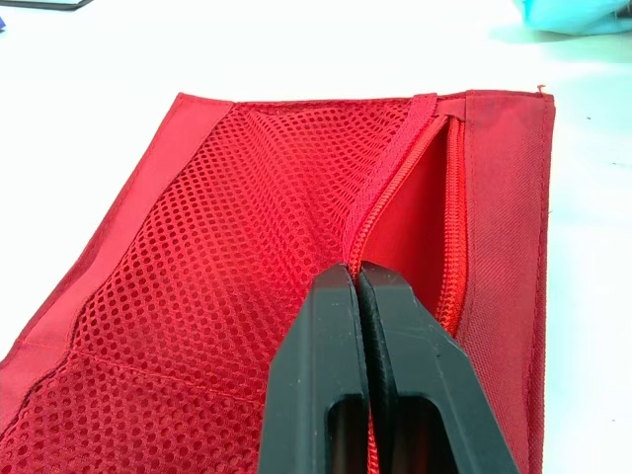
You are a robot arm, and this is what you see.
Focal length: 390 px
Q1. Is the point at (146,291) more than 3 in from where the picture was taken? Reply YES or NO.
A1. YES

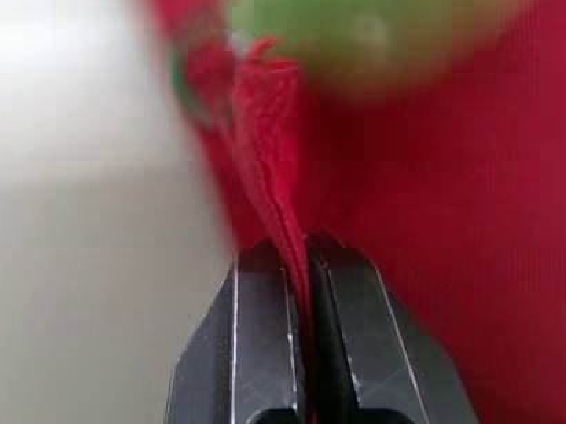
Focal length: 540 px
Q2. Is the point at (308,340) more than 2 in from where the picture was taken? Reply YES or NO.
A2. YES

